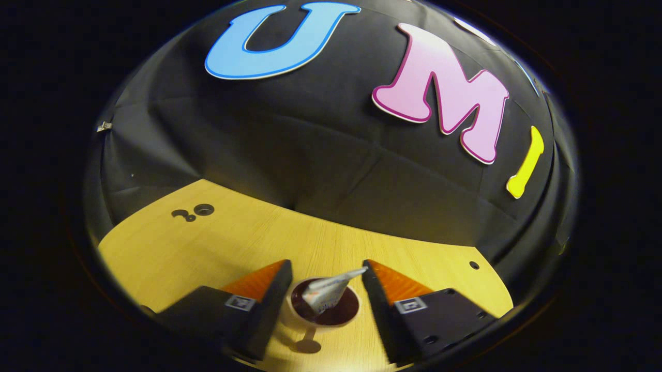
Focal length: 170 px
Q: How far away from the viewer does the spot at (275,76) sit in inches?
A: 8.9 inches.
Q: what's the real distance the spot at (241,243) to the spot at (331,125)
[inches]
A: 11.9 inches.
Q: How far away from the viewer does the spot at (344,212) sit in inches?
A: 15.7 inches.
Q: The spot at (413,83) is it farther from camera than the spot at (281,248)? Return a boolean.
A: False
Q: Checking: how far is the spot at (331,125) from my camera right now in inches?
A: 10.9 inches.
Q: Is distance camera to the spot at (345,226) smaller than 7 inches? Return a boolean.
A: False
